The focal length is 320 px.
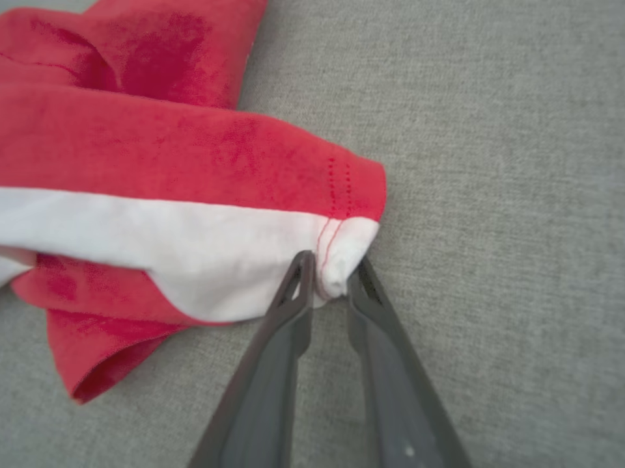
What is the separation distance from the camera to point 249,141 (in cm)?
9.7

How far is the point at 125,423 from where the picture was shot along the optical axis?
4.33 inches

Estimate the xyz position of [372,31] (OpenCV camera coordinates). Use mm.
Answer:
(28, -95, 149)

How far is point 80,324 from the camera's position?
0.104 meters

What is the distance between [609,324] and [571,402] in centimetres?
2.3

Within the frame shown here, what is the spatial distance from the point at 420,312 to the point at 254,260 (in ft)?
0.170

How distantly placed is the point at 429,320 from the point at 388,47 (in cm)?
11.9

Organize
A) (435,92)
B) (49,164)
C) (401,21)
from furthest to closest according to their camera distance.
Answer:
1. (401,21)
2. (435,92)
3. (49,164)

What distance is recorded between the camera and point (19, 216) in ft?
0.293

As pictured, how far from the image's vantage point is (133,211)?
0.093 meters

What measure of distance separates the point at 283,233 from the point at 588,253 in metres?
0.087

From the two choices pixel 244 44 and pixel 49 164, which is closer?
pixel 49 164

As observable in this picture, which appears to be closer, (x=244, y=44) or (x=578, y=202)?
(x=578, y=202)

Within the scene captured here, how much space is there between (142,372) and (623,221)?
0.161 m

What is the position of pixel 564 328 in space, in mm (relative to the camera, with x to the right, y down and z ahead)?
(67, 25, 83)

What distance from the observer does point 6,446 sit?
0.407ft

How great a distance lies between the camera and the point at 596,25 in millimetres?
117

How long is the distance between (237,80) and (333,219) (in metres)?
0.082

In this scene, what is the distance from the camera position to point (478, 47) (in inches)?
5.01

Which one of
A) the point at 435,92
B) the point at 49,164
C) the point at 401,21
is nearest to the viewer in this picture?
the point at 49,164

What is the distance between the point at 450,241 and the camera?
0.327 ft

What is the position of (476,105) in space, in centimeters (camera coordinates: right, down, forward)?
(6.0, -4.7, 11.6)

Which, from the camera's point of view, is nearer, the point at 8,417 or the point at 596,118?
the point at 596,118
